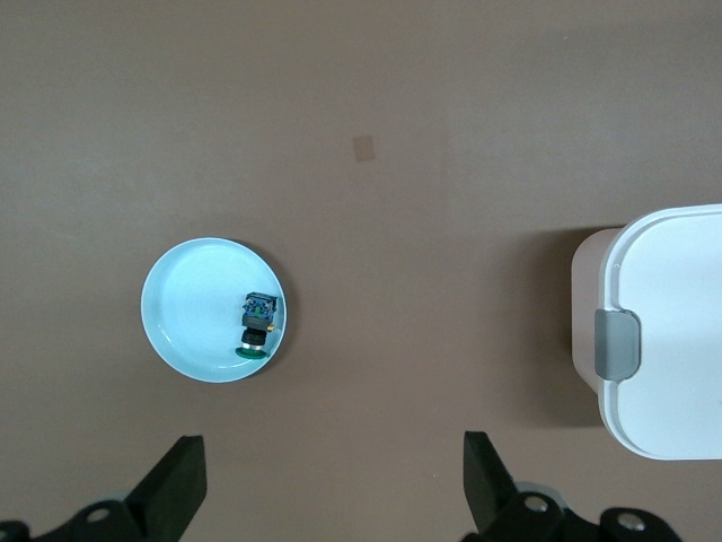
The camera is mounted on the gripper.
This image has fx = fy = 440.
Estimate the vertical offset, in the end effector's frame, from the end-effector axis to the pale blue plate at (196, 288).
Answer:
Up: 11 mm
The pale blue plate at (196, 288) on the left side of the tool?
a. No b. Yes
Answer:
b
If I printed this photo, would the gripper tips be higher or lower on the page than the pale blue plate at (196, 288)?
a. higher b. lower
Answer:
b
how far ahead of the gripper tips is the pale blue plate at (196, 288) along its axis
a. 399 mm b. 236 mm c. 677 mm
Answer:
a
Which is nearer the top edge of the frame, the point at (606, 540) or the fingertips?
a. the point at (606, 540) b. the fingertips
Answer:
b
